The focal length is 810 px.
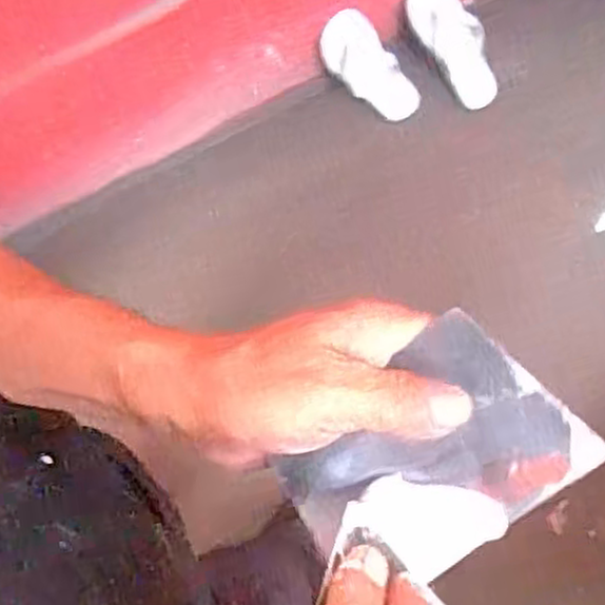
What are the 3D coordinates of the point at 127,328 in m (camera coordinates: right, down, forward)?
(-0.075, 0.011, 0.347)

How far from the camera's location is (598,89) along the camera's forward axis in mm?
1733

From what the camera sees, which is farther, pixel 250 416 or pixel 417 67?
pixel 417 67

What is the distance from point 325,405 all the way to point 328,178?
4.696ft

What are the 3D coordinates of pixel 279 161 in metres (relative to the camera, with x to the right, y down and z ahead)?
(-0.047, -0.291, 1.671)

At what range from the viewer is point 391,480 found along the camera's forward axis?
0.338 meters

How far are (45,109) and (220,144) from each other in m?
0.410

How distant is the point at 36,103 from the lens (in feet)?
4.182

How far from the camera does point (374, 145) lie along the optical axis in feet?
5.430

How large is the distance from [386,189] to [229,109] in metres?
0.375

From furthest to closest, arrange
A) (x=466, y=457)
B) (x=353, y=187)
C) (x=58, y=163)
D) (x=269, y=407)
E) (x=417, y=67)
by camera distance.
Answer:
(x=353, y=187) > (x=417, y=67) > (x=58, y=163) > (x=466, y=457) > (x=269, y=407)

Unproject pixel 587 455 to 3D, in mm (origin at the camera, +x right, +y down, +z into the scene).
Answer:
(117, 63, 329)

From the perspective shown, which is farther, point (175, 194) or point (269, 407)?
point (175, 194)

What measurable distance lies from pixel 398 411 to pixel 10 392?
0.603ft

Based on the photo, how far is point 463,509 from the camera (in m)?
0.338

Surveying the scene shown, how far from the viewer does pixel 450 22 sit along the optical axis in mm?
1490

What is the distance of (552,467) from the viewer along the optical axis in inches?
13.01

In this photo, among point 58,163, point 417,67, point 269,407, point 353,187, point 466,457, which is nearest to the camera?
point 269,407

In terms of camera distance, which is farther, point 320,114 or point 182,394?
point 320,114

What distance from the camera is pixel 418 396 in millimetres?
315

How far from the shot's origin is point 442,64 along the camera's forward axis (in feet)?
5.079

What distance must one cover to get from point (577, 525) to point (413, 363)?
1198 millimetres

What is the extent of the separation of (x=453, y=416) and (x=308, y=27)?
125.2cm
